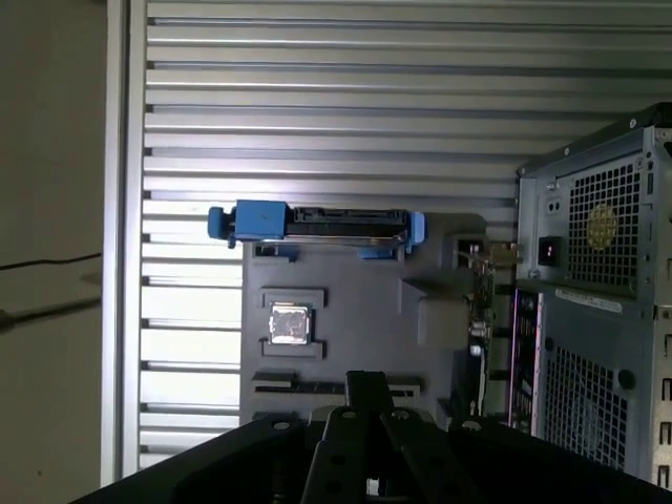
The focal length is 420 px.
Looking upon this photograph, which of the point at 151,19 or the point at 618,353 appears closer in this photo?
the point at 618,353

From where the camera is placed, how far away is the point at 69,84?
1.187 m

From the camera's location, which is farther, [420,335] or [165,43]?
[165,43]

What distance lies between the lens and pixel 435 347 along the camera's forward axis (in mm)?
236

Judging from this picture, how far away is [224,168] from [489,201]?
9.60 inches

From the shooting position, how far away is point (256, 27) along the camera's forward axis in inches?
14.83

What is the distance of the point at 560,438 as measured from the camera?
11.29 inches

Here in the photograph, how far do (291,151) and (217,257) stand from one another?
11.8cm

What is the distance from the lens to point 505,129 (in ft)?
1.225

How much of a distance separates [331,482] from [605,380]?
22.5cm

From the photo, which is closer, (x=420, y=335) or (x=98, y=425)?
(x=420, y=335)

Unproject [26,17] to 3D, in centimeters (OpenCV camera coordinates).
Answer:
(-89.2, -68.8, 118.4)

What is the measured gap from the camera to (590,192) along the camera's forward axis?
0.284m

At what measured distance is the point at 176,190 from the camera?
15.00 inches

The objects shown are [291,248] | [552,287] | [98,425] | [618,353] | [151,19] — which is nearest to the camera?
[618,353]

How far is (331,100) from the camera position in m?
0.377

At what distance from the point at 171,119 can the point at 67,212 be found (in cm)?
102.7

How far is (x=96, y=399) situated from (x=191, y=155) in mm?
1109

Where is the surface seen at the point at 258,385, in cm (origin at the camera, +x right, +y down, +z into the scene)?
(-6.7, 11.1, 35.6)

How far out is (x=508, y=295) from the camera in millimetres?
377

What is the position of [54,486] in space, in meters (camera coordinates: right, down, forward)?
(-0.833, 0.679, 1.210)

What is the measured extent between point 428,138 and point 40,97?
1.294 meters

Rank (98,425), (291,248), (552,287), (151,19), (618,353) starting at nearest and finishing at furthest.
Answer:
(618,353)
(552,287)
(291,248)
(151,19)
(98,425)
